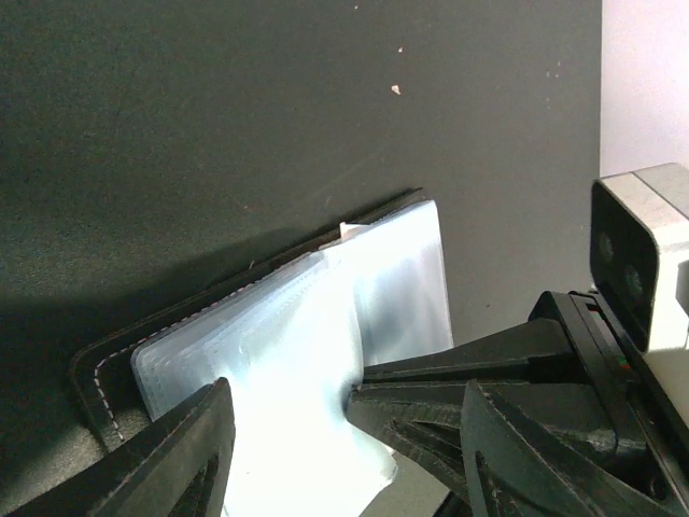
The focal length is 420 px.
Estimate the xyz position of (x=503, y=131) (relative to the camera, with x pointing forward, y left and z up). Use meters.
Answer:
(0.284, -0.107, 0.088)

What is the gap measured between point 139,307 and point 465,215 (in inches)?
7.45

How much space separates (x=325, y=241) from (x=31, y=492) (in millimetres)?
103

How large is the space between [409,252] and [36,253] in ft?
0.414

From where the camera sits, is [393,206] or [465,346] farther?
[393,206]

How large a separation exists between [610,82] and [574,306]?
1.744ft

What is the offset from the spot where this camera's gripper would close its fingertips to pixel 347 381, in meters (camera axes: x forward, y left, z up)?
(0.052, 0.000, -0.009)

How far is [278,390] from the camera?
12.1 centimetres

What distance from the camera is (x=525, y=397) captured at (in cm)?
13.2

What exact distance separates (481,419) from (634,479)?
0.082m

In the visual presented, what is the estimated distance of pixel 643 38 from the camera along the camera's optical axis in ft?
1.744

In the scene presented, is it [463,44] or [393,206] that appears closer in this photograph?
[393,206]

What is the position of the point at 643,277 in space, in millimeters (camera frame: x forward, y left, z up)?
(119, -85, -4)

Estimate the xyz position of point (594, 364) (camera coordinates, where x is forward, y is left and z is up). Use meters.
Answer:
(0.143, -0.085, -0.035)

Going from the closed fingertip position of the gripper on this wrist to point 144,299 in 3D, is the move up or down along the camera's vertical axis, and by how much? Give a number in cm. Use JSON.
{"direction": "up", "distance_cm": 2.4}

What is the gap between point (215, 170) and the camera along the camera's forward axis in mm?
117

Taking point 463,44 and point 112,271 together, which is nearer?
point 112,271

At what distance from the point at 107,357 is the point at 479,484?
85 millimetres

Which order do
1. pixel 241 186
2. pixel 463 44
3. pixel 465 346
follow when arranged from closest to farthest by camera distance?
1. pixel 241 186
2. pixel 465 346
3. pixel 463 44

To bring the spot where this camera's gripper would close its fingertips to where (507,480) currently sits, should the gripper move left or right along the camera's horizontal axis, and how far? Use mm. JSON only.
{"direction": "right", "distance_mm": 27}

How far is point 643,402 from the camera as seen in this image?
13.5 centimetres

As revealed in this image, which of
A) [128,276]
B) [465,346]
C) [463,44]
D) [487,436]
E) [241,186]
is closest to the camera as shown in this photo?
[487,436]

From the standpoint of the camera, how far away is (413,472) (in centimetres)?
21.4

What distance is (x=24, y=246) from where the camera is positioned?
0.084 m

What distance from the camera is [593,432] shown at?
12.2 cm

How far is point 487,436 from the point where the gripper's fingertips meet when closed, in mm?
31

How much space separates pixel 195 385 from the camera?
0.102 meters
